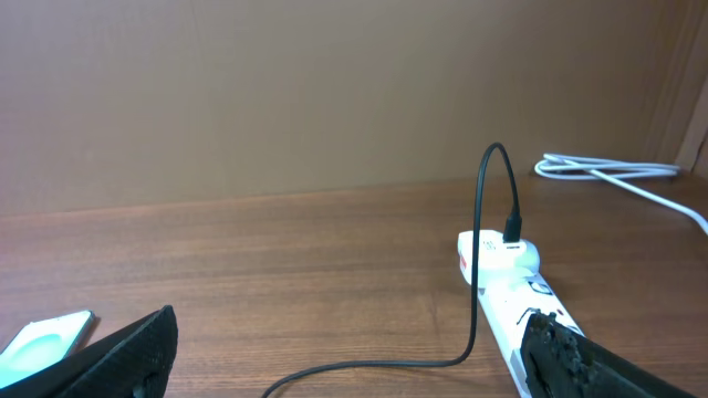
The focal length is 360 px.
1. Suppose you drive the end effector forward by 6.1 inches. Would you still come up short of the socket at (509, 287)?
Yes
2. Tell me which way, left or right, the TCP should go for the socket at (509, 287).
Right
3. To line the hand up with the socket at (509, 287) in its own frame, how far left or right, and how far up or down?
Right by 5.8 inches; down by 5.6 inches
